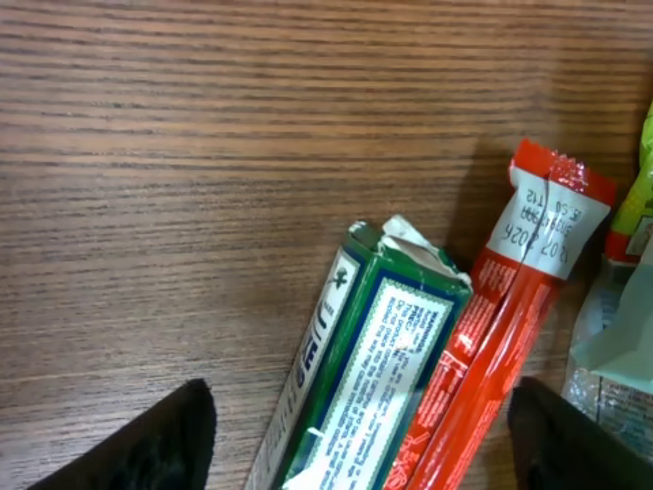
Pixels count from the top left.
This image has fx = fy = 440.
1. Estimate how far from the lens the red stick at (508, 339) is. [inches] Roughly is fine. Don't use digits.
Five inches
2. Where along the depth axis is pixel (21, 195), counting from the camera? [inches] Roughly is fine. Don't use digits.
Five inches
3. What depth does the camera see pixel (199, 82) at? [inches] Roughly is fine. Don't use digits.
Five inches
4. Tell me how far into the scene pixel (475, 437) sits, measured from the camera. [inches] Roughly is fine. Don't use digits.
Five inches
